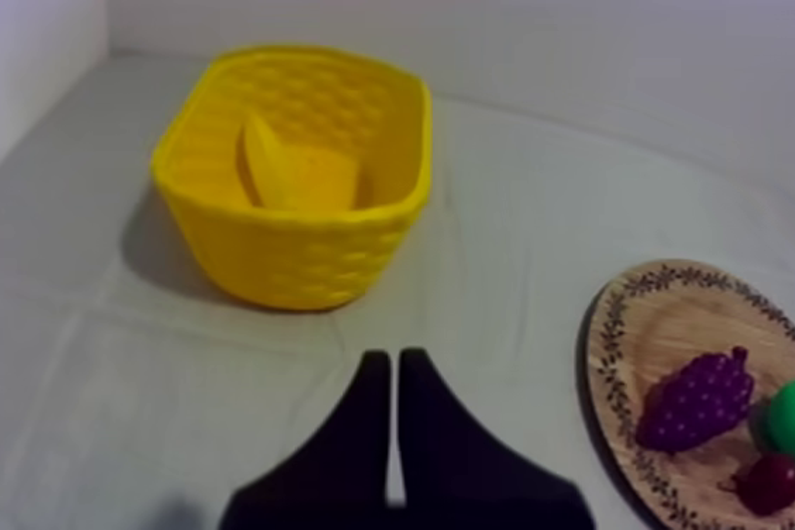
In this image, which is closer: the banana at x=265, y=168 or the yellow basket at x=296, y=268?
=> the yellow basket
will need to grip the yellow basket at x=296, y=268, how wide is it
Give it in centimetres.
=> about 18.4cm
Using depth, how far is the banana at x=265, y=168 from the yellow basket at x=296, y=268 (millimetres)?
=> about 181mm
